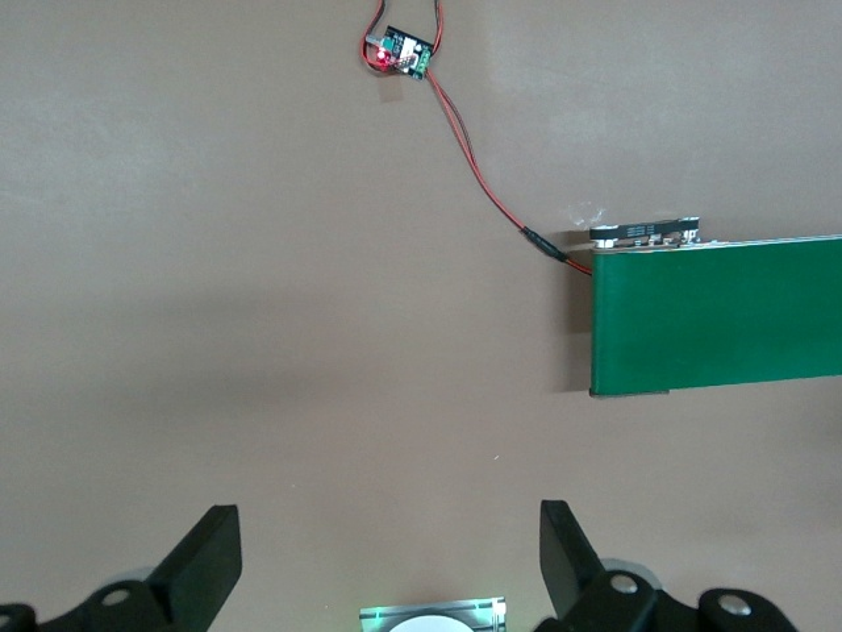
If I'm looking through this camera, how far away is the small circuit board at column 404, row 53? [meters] 0.500 m.
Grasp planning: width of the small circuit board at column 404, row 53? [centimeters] 3.4 cm.
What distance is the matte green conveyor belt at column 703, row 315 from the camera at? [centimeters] 51.7 cm.
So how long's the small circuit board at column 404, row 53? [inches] 2.0 in.
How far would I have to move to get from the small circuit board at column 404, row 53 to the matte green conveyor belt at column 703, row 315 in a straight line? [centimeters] 39.9 cm.
